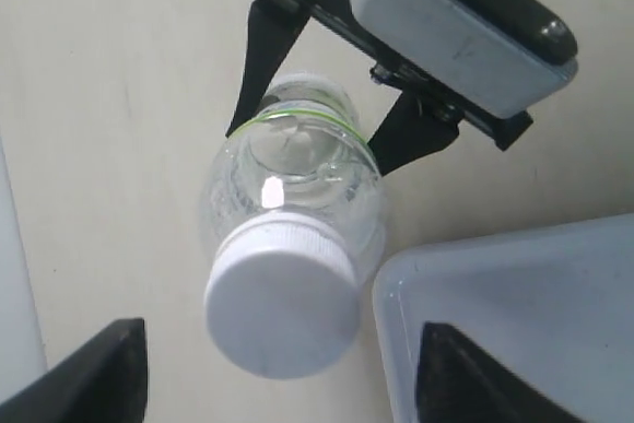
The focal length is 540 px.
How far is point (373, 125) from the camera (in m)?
0.339
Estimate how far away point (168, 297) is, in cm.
40.1
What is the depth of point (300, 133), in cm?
18.0
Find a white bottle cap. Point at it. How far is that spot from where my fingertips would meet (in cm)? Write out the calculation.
Where the fingertips would meet: pixel (289, 360), depth ≈ 12.0 cm
White bottle cap: pixel (282, 288), depth ≈ 12.3 cm
Forward = object depth − fingertip depth = 12.3 − 12.0 = 0.3 cm
Right of the fingertips ≈ -0.2 cm
Down from the fingertips ≈ -1.6 cm
Straight-line distance = √(forward² + right² + down²) = √(0.3² + (-0.2)² + (-1.6)²) = 1.6 cm
